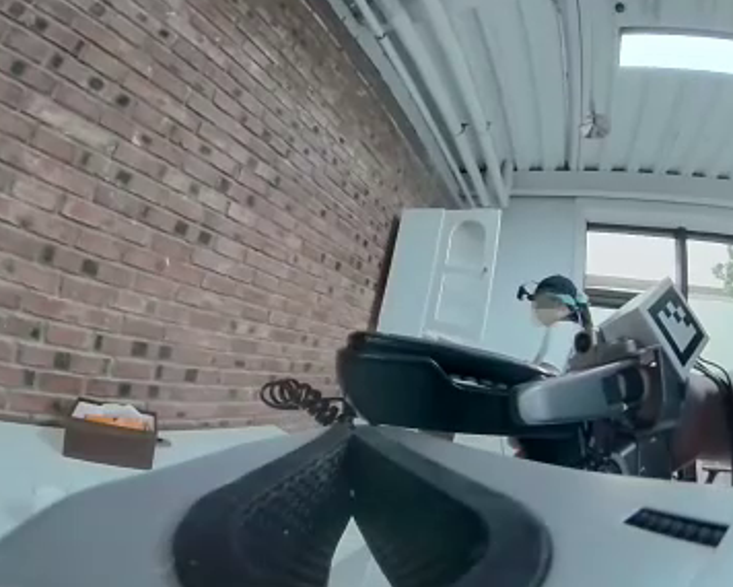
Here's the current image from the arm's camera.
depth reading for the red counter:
not in this picture
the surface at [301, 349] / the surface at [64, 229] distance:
37.3 in
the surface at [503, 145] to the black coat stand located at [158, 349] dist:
not in this picture
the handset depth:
7.3 in
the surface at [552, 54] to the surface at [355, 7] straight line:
48.4 in
